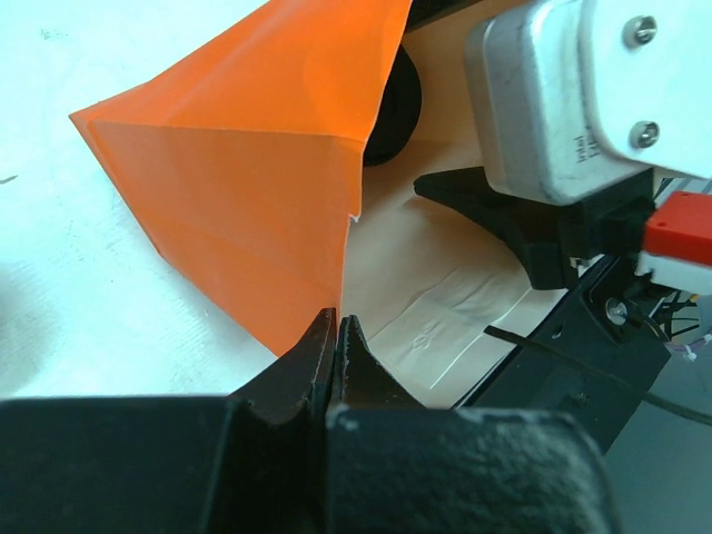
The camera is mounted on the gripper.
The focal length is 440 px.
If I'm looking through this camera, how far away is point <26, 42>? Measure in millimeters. 340 mm
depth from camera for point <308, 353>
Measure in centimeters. 10.4 cm
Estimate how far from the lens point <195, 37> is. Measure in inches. 15.3 in
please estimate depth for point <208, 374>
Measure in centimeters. 32.5 cm
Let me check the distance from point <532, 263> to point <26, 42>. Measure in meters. 0.408 m
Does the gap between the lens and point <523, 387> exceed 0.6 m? no
